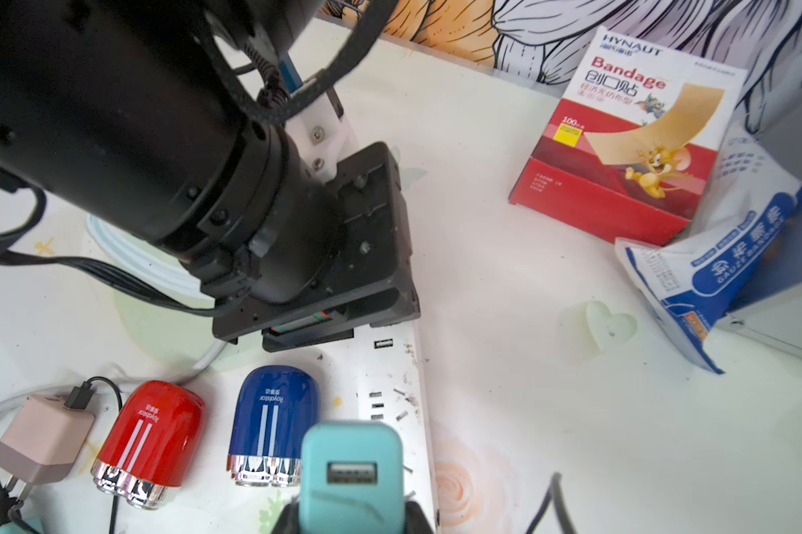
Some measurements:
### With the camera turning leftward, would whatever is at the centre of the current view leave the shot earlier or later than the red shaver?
earlier

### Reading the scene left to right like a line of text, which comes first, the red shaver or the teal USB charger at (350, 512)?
the red shaver

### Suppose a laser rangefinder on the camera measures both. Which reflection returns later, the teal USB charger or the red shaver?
the red shaver

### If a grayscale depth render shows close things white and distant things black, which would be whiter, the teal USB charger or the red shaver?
the teal USB charger

